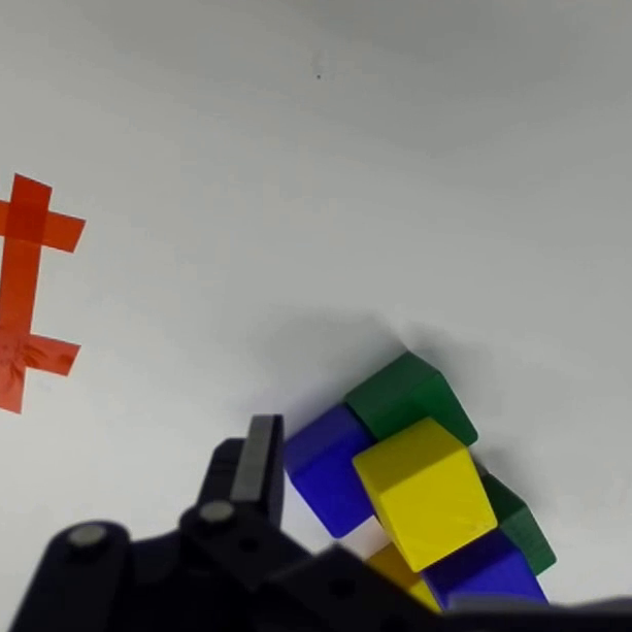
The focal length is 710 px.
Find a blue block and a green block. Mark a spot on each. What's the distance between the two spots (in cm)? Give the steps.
Blue block: pixel (325, 445), depth ≈ 38.0 cm
Green block: pixel (407, 394), depth ≈ 38.0 cm
Offset across the image ≈ 5.2 cm
Depth offset = 38.0 - 38.0 = 0.0 cm
Straight-line distance = √(offset across the image² + depth offset²) = √(5.2² + 0.0²) = 5.2 cm
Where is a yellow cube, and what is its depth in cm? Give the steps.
Location: (416, 469)
Edges: (395, 434), (457, 549)
Size in the image = √((457 - 395)² + (549 - 434)²) = 131 px
Actual size ≈ 6.5 cm
Distance from the camera = focal length × actual size / size in the image = 710 × 6.5 / 131 = 35.2 cm
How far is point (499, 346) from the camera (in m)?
0.446
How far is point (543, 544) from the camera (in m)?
0.426
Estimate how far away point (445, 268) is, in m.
0.426
